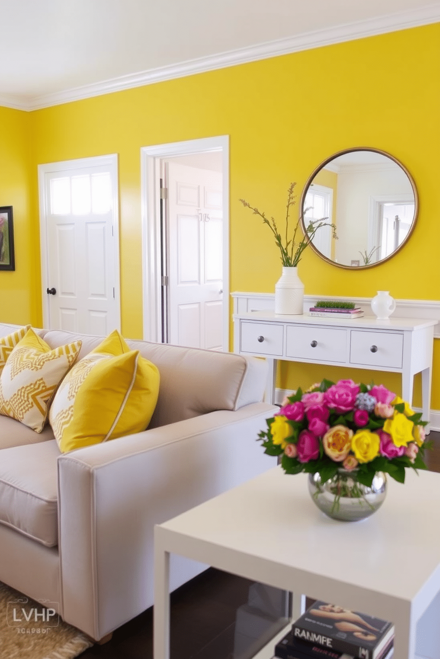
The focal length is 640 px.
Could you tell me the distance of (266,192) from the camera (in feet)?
15.1

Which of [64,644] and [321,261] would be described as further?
[321,261]

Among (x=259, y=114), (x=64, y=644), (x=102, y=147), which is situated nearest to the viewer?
(x=64, y=644)

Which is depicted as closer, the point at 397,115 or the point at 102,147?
the point at 397,115

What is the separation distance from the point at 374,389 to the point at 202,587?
1034 mm

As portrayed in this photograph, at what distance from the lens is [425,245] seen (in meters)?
3.94

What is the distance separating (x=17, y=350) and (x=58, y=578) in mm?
1190

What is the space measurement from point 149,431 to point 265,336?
216 cm

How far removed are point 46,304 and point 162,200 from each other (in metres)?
1.73

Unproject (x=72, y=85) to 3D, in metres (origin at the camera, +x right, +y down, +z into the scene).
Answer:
(-1.28, -2.13, 5.52)

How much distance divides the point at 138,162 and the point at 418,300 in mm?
2636

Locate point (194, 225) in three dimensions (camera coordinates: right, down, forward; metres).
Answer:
(-0.23, -0.93, 5.66)

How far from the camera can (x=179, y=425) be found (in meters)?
2.08

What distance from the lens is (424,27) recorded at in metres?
3.81

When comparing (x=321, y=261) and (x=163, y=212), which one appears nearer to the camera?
(x=321, y=261)

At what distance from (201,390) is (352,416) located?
0.96m

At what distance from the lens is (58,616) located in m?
1.93

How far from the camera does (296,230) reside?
447 cm

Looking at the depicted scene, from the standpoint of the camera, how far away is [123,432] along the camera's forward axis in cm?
212

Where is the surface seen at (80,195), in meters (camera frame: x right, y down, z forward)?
(-1.27, -1.22, 5.80)

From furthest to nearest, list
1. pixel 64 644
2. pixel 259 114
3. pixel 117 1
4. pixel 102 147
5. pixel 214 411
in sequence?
pixel 102 147
pixel 259 114
pixel 117 1
pixel 214 411
pixel 64 644

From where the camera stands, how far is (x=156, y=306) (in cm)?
541

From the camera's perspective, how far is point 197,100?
16.0 feet
